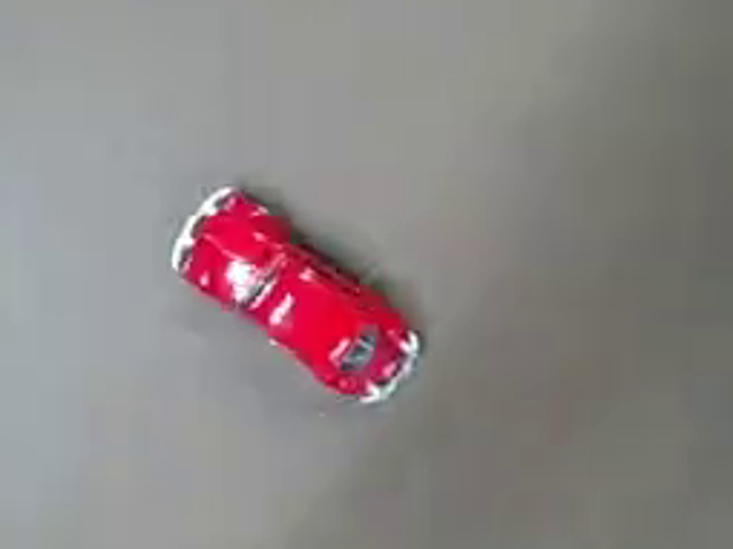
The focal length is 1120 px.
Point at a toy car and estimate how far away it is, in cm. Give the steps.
Location: (300, 294)
Endpoints: (190, 216), (404, 375)
Size in the image = √((404 - 190)² + (375 - 216)²) = 267 px
True size ≈ 11.7 cm
Distance = focal length · true size / size in the image = 1120 · 11.7 / 267 = 49.1 cm
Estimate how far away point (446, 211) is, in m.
0.495
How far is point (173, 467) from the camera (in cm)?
51.8
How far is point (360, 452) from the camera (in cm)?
51.6
